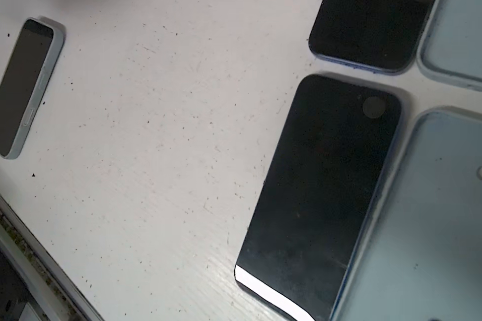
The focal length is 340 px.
Swinging the camera right or left: which one points it more away from the black phone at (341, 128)? -> Left.
If this photo were rotated a quarter turn clockwise, which part would the black phone end up in, top or bottom? -> Bottom.
